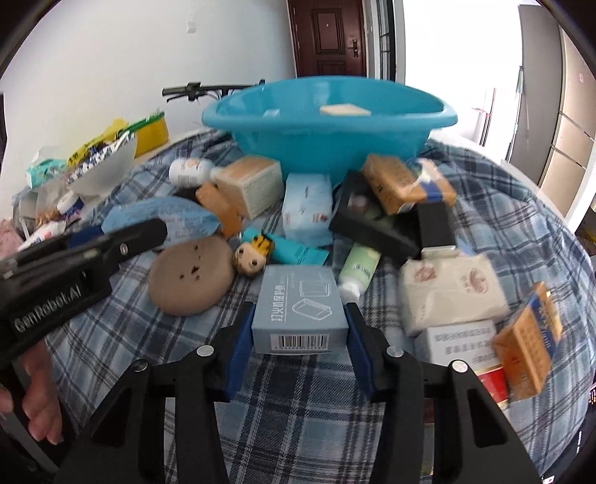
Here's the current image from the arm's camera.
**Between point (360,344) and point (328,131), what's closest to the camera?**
point (360,344)

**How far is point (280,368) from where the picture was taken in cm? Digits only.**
12.8

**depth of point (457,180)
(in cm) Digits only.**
20.5

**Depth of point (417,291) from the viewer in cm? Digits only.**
13.1

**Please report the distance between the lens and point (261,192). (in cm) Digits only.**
21.8

